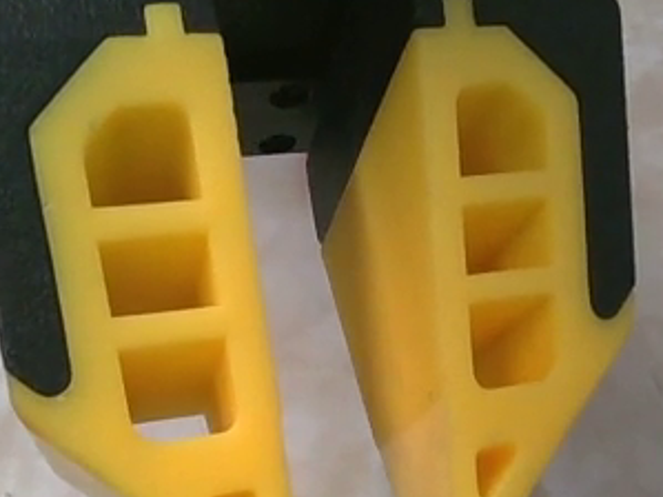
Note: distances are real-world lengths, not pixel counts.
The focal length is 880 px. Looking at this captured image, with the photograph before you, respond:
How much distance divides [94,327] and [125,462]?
14 mm

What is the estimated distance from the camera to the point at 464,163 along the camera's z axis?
0.355ft

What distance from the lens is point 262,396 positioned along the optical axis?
0.089m

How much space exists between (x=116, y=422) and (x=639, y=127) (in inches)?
14.52

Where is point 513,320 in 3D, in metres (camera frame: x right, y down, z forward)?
(0.021, 0.009, 0.102)

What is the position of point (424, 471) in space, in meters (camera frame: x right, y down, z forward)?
(0.011, 0.027, 0.102)

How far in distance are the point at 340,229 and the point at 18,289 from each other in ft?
0.190

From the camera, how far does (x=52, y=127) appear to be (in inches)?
3.38

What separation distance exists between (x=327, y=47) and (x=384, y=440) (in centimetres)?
5.8

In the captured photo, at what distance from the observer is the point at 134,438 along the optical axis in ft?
0.282

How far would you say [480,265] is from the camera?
108 mm

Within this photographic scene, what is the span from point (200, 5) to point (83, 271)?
3.0cm

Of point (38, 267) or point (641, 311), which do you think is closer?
point (38, 267)

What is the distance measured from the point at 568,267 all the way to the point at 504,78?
22 mm

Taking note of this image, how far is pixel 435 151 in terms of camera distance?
9.6 cm

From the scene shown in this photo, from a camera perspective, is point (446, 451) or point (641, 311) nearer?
point (446, 451)

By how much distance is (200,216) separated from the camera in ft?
0.291

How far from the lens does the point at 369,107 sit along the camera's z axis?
115mm

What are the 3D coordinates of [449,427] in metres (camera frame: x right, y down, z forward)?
(0.013, 0.020, 0.094)

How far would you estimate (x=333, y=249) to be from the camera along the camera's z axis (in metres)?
0.138

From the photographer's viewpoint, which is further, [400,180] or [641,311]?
[641,311]
